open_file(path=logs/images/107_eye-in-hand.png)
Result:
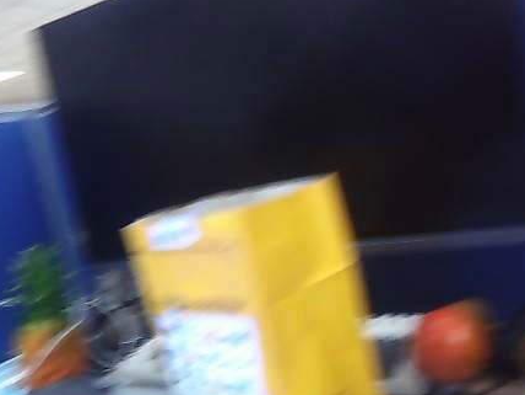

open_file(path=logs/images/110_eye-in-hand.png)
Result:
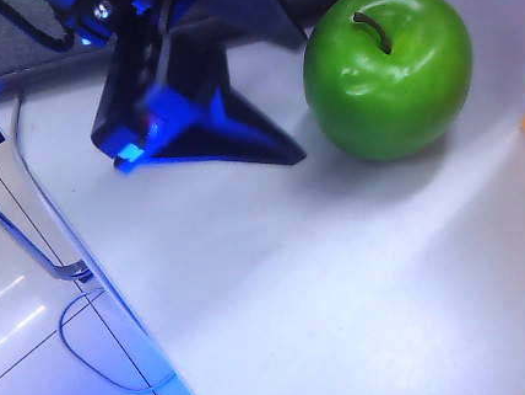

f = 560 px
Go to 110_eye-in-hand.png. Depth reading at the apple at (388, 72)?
0.254 meters
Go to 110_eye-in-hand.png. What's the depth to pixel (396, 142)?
0.270 meters
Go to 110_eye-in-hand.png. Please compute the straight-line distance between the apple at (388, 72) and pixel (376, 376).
0.137 meters
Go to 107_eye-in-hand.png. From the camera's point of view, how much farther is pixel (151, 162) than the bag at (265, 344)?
0.378 meters
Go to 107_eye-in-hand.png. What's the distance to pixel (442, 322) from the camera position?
0.598 meters
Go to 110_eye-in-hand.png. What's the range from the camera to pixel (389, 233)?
0.290 meters
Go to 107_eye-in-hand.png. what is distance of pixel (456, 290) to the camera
0.746 meters
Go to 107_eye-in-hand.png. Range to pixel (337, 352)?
0.416 meters
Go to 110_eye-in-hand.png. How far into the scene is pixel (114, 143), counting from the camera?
0.187 meters
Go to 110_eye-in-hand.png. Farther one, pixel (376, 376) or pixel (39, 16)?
pixel (39, 16)
